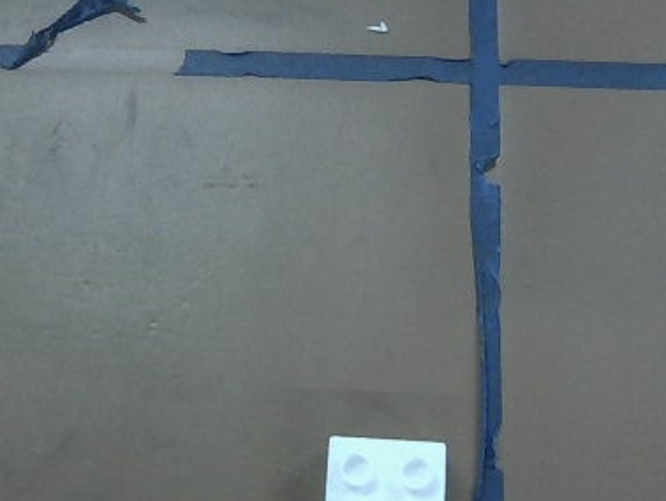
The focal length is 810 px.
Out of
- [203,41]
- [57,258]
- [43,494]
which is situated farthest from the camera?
[203,41]

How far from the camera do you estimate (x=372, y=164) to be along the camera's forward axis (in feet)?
0.881

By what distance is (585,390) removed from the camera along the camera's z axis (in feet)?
0.792

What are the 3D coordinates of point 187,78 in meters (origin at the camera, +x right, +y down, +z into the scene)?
(-0.050, -0.060, 0.283)

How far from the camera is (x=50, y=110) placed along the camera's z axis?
282 mm

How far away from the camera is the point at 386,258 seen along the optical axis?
0.847ft

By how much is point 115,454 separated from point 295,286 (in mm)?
73

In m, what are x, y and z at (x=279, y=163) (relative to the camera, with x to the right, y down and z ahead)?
(-0.018, -0.029, 0.271)

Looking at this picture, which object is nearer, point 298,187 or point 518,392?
point 518,392

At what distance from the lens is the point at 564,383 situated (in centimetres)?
24.2

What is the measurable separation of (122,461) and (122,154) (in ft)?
0.329

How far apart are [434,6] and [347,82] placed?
4.2 centimetres

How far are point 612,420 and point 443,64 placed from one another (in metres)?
0.129

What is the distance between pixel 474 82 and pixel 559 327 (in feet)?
0.288

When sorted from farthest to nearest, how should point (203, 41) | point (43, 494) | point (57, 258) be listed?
point (203, 41)
point (57, 258)
point (43, 494)

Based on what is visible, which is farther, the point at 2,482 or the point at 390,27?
the point at 390,27

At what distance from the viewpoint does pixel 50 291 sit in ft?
0.858

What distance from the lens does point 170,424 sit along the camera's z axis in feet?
0.807

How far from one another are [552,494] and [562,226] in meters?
0.082

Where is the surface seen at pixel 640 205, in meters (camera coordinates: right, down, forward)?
(0.098, -0.014, 0.258)

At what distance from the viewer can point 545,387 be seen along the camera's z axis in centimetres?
24.2

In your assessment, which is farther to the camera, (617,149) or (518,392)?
(617,149)

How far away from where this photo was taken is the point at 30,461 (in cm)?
24.5
